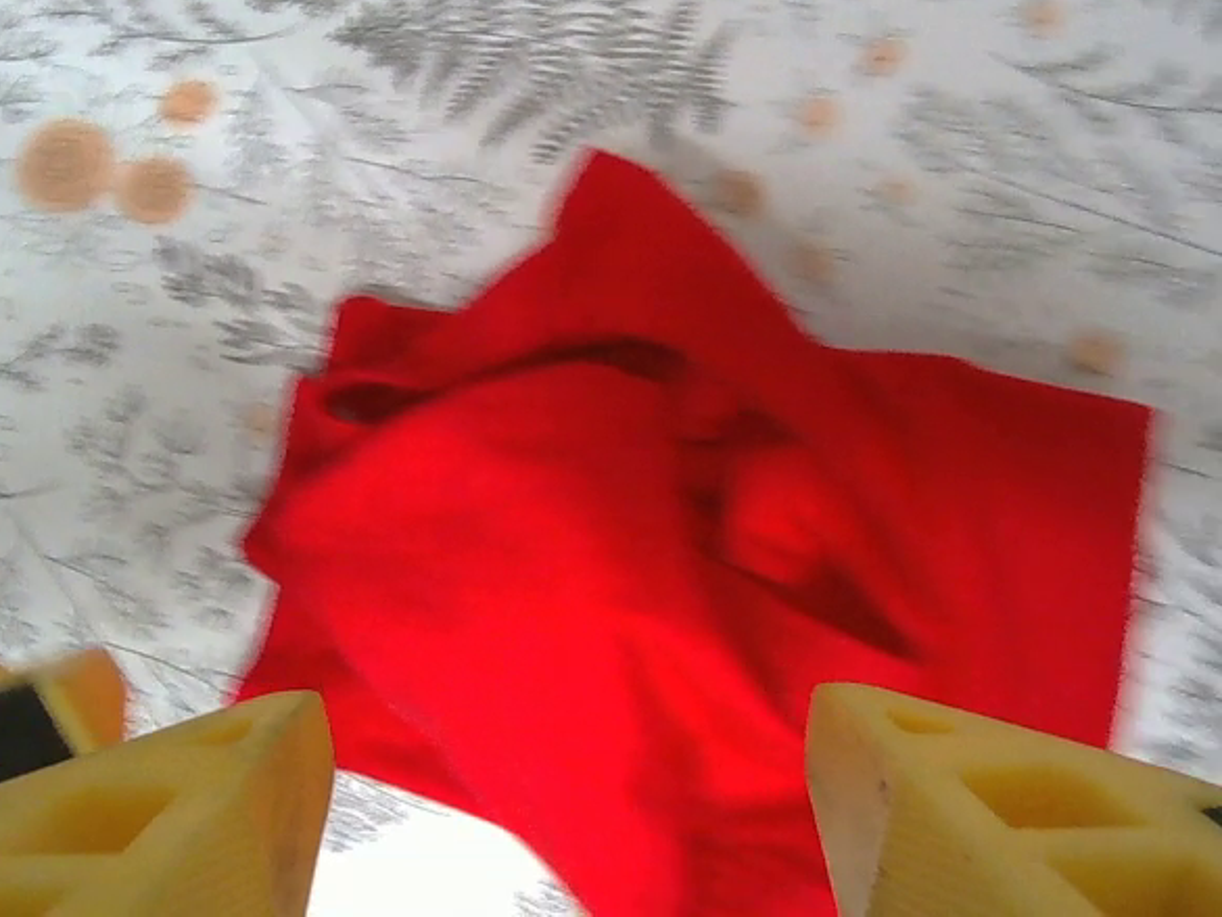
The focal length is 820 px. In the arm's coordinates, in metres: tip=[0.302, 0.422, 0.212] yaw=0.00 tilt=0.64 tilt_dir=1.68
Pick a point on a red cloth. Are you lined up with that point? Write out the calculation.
Red cloth: at (588, 514)
Spot straight below the gripper: (604, 640)
Error right in the picture ≈ -0.004 m
Error up in the picture ≈ 0.034 m
Picture right, in the arm's axes = (cos(yaw), sin(yaw)) = (cos(0.00), sin(0.00)) = (1.000, 0.000)
Picture up, in the arm's axes = (-sin(yaw), cos(yaw)) = (0.000, 1.000)
Move = error right * picture right + error up * picture up = -0.004 * (1.000, 0.000) + 0.034 * (0.000, 1.000) = (-0.004, 0.034) m
Goal = tip + move = (0.302, 0.422) + (-0.004, 0.034) = (0.298, 0.456) m
Distance to move = sqrt((-0.004)^2 + 0.034^2) = 0.034 m
Lined up (within 0.02 m)? 0.034 >= 0.02, so no
